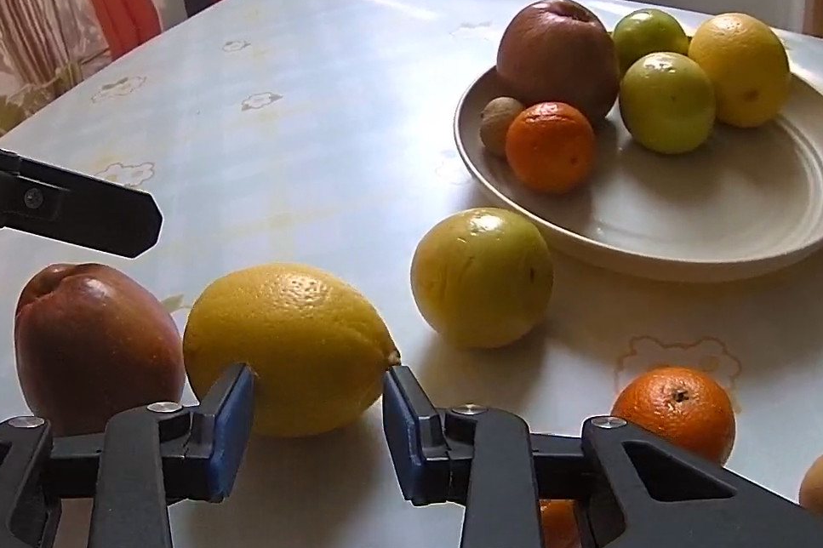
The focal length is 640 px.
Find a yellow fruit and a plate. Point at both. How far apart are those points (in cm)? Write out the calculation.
Yellow fruit: at (316, 345), depth ≈ 14.6 cm
Plate: at (741, 208), depth ≈ 22.6 cm
Gap across the image ≈ 18.2 cm
Depth gap = 22.6 − 14.6 = 8.0 cm
Total distance = √(gap across the image² + depth gap²) = √(18.2² + 8.0²) = 19.9 cm
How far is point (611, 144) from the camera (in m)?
0.278
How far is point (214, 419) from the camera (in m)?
0.106
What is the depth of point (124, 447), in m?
0.086
